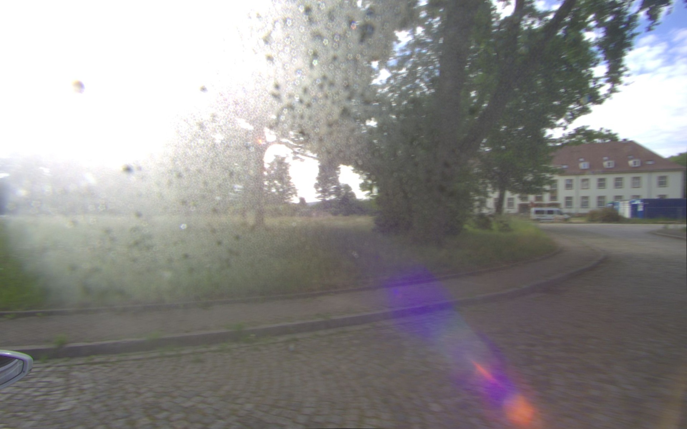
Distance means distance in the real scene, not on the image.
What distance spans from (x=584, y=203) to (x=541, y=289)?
8465 cm

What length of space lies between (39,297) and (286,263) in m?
4.49

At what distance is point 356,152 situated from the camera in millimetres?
6845

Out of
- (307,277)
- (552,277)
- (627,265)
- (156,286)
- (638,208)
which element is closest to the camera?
(156,286)

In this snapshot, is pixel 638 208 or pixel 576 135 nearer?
pixel 576 135

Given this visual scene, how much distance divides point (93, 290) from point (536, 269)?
986cm

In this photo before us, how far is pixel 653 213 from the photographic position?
47.6m

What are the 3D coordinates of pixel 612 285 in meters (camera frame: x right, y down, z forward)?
(5.89, 1.35, 7.71)

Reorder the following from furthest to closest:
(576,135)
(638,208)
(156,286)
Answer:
(638,208), (576,135), (156,286)

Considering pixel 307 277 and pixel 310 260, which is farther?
pixel 310 260

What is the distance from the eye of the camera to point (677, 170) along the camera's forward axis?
228 feet

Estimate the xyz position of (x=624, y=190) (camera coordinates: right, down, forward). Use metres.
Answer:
(58.91, -6.31, 73.72)

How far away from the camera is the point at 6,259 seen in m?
7.24

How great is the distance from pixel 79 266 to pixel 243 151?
687 inches

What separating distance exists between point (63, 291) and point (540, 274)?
972 cm

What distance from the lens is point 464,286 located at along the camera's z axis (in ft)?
23.9

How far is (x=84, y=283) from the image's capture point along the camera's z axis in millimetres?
5979

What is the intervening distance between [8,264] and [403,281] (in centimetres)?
744

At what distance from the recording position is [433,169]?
39.0 ft

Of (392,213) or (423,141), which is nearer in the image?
(423,141)

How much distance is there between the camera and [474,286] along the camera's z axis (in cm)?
722

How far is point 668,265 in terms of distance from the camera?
34.4 ft

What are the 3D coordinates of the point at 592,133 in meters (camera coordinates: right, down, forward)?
(21.57, -7.33, 30.53)
